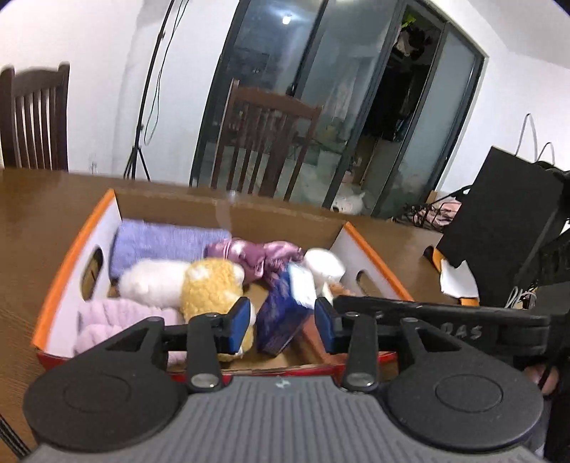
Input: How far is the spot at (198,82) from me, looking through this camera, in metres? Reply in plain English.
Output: Relative to the camera, the spot at (198,82) sits at a depth of 1.40 m.
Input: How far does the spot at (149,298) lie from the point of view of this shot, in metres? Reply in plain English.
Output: The range from the camera to the spot at (149,298) is 0.20 m.
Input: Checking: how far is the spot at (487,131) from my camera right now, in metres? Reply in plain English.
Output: The distance from the camera to the spot at (487,131) is 2.00 m.
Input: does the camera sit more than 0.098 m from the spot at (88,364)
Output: No.
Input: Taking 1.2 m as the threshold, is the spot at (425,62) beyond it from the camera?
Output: Yes.
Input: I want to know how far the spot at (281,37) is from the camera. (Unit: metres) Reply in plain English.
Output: The image puts the spot at (281,37) at a depth of 1.47 m.
